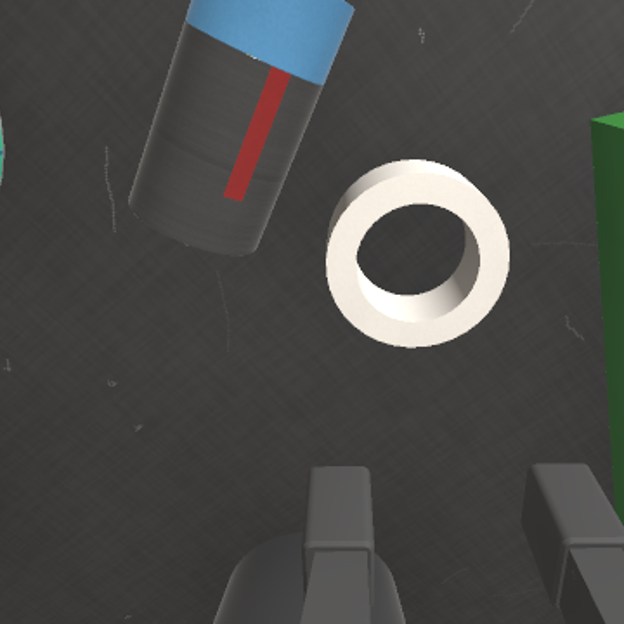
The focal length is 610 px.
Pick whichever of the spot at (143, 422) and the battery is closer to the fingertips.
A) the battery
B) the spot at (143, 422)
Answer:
A) the battery
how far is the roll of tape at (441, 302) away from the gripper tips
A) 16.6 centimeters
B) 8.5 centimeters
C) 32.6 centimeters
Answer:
B) 8.5 centimeters
